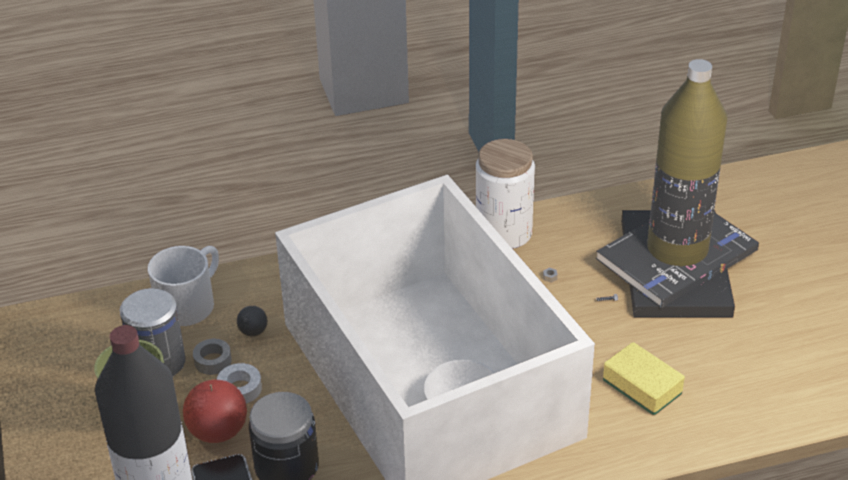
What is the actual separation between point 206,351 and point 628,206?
2.253 ft

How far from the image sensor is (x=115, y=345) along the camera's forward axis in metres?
1.591

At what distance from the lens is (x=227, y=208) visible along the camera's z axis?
350.7cm

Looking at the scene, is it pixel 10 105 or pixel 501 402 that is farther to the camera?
pixel 10 105

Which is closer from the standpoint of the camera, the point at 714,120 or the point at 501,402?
the point at 501,402

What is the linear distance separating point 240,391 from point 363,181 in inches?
68.03

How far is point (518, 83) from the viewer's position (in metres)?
3.885

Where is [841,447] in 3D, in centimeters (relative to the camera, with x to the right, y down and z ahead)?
(54.2, 27.0, 189.6)

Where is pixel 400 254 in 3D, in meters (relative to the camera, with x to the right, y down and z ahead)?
(-0.033, 0.020, 2.062)

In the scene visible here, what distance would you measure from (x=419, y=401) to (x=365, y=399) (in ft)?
0.483

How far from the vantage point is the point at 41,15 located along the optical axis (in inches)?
165.01

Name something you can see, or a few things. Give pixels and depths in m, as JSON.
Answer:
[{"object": "jar", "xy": [283, 438], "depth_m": 1.766}]

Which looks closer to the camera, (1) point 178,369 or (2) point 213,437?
(2) point 213,437

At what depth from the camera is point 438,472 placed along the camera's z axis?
1.778 meters

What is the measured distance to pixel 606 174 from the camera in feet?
11.745

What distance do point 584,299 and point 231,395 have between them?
0.537 metres

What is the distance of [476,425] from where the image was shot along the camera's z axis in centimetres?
175.9

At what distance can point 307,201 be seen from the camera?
3.522m
